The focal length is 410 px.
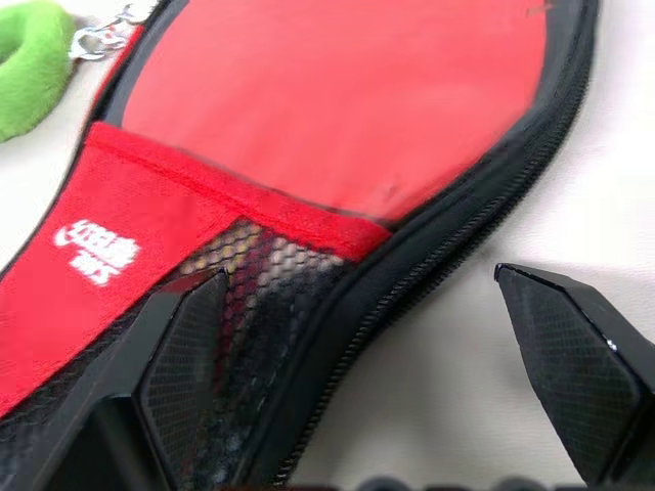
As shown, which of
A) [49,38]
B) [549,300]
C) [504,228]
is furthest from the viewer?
[49,38]

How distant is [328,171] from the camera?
11.4 cm

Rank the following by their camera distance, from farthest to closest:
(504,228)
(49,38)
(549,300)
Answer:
(49,38), (504,228), (549,300)

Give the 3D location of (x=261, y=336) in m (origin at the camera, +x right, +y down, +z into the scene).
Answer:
(-0.015, 0.022, 0.097)

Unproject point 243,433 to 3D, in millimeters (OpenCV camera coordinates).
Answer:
(-18, 42, 90)

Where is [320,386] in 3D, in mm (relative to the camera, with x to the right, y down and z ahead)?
(0, 33, 95)

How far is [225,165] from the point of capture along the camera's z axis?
125 mm

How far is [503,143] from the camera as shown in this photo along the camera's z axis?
4.12 inches

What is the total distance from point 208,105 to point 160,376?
0.105 metres

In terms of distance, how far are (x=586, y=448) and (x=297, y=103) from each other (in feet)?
0.372

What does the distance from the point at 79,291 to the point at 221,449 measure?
64 millimetres

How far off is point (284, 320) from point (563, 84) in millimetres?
99

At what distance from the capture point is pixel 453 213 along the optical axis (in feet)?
0.333

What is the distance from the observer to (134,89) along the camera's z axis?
157 millimetres

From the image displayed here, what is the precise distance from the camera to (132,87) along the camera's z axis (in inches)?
6.24

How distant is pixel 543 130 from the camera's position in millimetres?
107

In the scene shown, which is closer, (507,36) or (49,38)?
(507,36)

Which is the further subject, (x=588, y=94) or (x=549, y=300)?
(x=588, y=94)

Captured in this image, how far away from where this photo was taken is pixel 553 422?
0.079 metres

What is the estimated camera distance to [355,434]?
0.334 ft

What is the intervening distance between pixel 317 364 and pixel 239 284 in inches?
1.13

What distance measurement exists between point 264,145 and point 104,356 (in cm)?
8.0

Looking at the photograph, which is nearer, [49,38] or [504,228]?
[504,228]
